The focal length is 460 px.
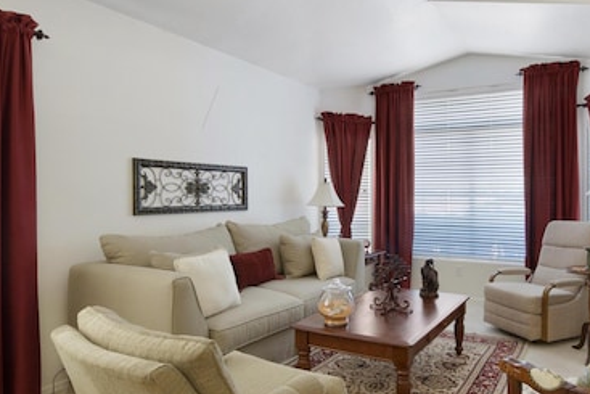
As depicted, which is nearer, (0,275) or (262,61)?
(0,275)

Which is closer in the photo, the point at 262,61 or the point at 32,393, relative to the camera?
the point at 32,393

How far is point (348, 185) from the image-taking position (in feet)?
18.4

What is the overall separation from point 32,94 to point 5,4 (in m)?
0.53

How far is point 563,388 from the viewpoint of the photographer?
3.87ft

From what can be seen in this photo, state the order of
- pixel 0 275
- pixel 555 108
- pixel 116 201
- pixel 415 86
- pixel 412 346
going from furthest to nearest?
pixel 415 86, pixel 555 108, pixel 116 201, pixel 0 275, pixel 412 346

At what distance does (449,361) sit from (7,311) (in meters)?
2.82

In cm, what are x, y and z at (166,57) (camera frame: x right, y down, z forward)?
(-99, -112, 403)

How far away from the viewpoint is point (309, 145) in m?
5.69

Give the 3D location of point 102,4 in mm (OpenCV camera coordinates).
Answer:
(-1293, -1331, 3569)

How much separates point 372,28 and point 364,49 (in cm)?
44

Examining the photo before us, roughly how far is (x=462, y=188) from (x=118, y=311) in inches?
148

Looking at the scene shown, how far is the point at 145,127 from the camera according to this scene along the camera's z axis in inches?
152

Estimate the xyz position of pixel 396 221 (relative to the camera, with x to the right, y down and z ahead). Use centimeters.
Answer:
(123, 29, 533)

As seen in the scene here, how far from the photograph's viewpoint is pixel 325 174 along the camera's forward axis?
232 inches

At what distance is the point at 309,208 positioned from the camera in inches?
226

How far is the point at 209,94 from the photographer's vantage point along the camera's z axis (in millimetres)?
4412

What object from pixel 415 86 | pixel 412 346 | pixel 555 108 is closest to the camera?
pixel 412 346

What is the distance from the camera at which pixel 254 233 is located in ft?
14.1

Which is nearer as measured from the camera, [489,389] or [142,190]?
[489,389]

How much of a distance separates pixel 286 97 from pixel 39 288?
3161 millimetres

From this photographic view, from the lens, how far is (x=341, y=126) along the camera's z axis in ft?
18.4

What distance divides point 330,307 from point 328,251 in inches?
59.3
